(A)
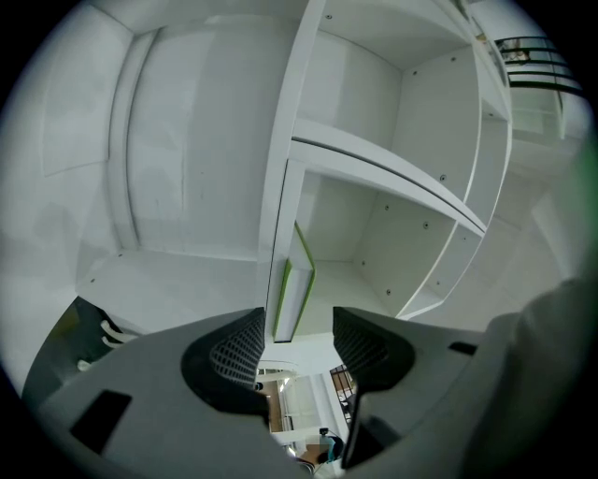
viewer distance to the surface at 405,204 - 11.4 inches
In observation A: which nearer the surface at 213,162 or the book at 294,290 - the book at 294,290
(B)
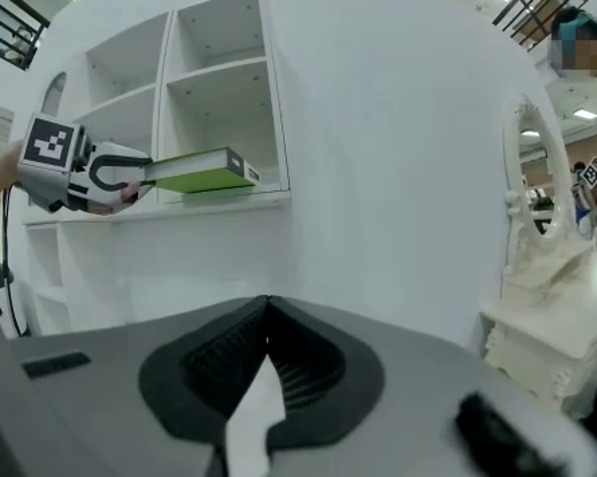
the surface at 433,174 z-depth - 24.5 inches
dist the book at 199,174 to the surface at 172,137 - 10.0 inches
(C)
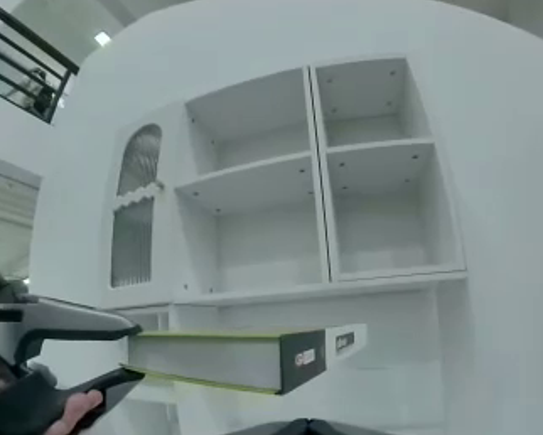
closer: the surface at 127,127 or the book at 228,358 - the book at 228,358
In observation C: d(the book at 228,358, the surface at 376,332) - 26.1 inches
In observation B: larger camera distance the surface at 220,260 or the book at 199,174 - the surface at 220,260
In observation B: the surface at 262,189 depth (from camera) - 14.7 inches
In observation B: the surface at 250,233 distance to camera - 24.8 inches
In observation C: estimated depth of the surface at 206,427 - 22.2 inches
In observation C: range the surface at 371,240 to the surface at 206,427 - 29.7 inches
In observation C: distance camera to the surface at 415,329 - 23.9 inches
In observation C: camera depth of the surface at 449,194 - 19.1 inches
